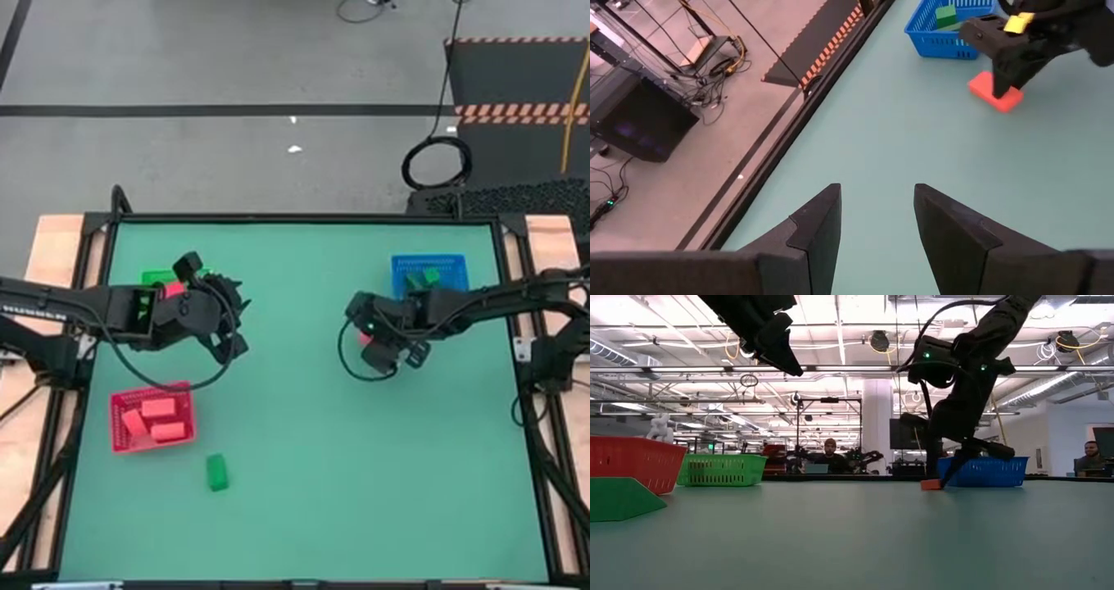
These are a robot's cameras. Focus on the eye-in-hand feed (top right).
Horizontal and vertical move so the jaws point at the green block located at (945, 16)?
Answer: You'd go 133 millimetres to the right and 111 millimetres up.
How far in the gripper's pointing direction does the green block located at (945, 16) lie beyond the fingertips?
Answer: Still 366 millimetres.
